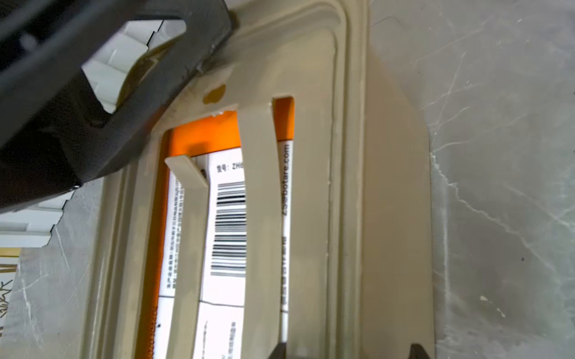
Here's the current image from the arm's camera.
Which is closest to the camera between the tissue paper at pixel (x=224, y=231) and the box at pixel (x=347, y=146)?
The box
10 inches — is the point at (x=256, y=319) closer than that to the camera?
Yes
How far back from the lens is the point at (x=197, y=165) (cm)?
Roughly 13.9 centimeters
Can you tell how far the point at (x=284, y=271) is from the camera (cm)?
Roughly 10.2 centimeters
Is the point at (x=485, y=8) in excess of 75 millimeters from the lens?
Yes
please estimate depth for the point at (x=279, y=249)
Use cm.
Roughly 10.4 centimeters
